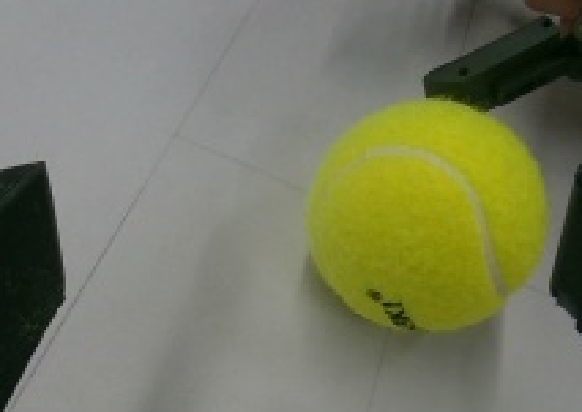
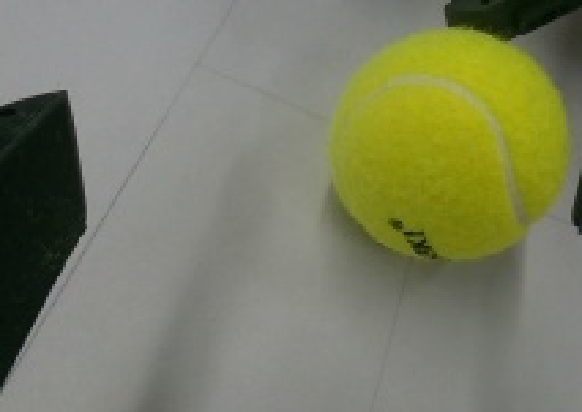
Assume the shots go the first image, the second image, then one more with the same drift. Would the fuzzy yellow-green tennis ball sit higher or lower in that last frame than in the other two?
higher

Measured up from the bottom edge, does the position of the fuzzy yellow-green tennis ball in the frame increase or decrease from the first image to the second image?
increase

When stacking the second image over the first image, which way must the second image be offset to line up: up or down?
down

